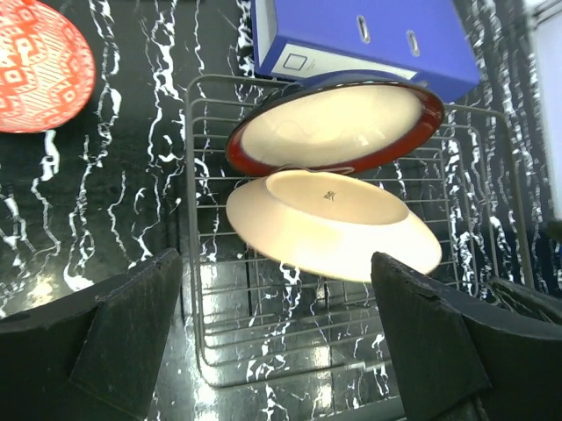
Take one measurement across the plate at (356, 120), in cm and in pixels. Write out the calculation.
True size: about 18.0 cm
Opposite edges: (237, 126), (443, 117)
Size in the image = sqrt((443 - 237)^2 + (126 - 117)^2) = 206 px
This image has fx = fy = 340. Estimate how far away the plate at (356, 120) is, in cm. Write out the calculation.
Depth = focal length * true size / size in the image = 340 * 18.0 / 206 = 29.7 cm
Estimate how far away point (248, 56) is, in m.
0.421
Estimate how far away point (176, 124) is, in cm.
37.4
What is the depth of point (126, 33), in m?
0.364
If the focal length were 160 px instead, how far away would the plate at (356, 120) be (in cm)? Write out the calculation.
Depth = focal length * true size / size in the image = 160 * 18.0 / 206 = 14.0 cm
